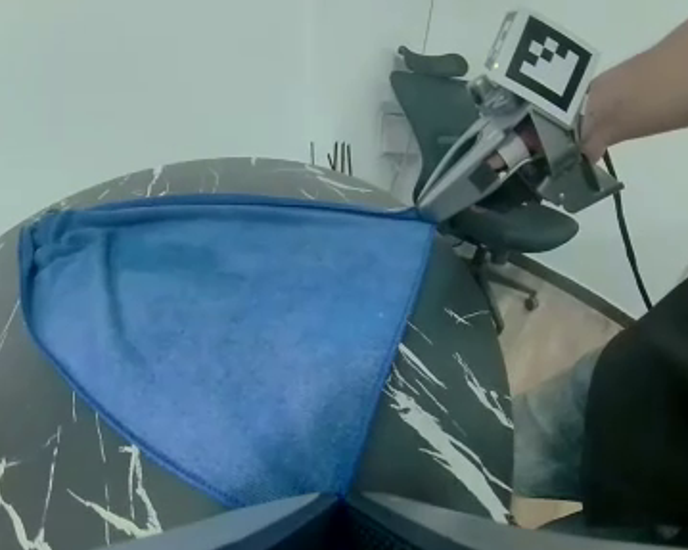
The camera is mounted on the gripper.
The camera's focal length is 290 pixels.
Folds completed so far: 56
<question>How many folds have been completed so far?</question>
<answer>56 folds have been completed so far.</answer>
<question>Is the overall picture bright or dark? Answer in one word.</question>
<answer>Bright</answer>
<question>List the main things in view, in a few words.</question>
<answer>Cloth, table, grippers, office chair, person's arm</answer>
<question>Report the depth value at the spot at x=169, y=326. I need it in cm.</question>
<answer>16.7 centimetres</answer>
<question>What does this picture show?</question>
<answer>A hand-held gripper with a square black-and-white marker pinches one corner of a blue cloth on a dark, white-veined table, with an office chair behind.</answer>
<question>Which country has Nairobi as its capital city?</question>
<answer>Nairobi is the capital of Kenya.</answer>
